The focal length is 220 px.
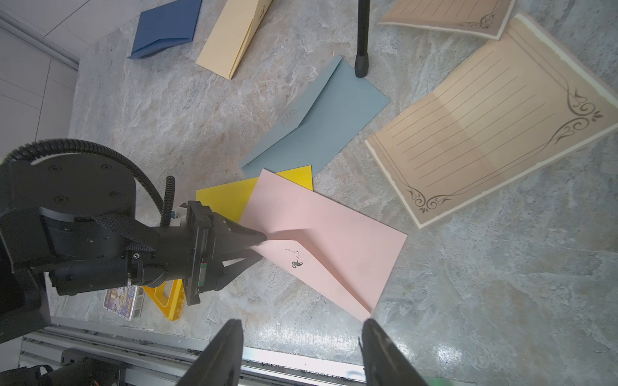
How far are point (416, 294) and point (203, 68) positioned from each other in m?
0.519

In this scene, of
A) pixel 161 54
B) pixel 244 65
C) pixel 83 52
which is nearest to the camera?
pixel 244 65

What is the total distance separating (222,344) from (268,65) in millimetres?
405

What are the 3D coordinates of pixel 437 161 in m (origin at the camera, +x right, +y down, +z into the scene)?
(0.164, -0.047, 0.256)

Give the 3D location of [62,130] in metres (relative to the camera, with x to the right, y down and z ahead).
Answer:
(-0.716, -0.212, 0.655)

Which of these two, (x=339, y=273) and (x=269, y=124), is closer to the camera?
(x=339, y=273)

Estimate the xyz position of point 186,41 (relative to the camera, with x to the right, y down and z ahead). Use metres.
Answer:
(-0.244, -0.329, 0.467)

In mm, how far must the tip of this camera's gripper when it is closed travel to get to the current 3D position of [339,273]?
194

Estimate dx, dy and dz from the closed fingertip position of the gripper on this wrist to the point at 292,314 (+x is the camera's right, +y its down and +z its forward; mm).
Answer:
(-10, 89, 201)

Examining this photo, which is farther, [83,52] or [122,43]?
[83,52]

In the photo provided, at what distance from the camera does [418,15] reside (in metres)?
0.276

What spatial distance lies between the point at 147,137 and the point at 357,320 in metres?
0.530

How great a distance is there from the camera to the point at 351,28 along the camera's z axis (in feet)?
1.066

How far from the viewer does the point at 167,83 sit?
18.75 inches

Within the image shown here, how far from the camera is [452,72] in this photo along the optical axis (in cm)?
26.4

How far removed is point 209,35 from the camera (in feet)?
1.463

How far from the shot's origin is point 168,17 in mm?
501

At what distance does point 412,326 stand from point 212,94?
47.3cm

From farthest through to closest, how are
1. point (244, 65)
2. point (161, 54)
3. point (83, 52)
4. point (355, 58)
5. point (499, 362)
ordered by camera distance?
point (83, 52) → point (161, 54) → point (244, 65) → point (355, 58) → point (499, 362)

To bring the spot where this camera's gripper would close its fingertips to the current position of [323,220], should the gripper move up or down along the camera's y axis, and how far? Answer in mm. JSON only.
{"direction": "up", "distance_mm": 30}

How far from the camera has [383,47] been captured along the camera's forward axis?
0.987ft

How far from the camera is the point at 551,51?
0.741 ft

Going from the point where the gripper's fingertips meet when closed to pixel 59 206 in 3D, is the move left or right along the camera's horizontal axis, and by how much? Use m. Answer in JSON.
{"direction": "left", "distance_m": 0.171}

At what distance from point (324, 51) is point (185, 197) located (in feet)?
1.096

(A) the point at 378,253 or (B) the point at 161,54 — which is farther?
(B) the point at 161,54

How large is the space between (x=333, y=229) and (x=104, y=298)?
505 mm

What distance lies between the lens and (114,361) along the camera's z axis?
401mm
